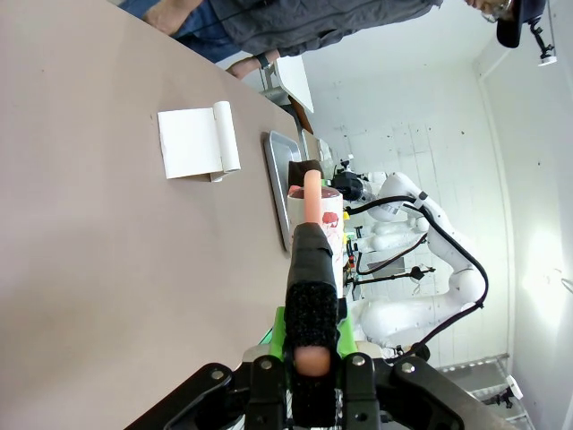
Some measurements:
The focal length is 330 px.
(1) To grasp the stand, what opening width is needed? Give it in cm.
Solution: 11 cm
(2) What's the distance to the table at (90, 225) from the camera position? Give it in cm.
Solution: 30 cm
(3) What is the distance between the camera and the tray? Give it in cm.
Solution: 85 cm
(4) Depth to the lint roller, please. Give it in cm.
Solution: 47 cm
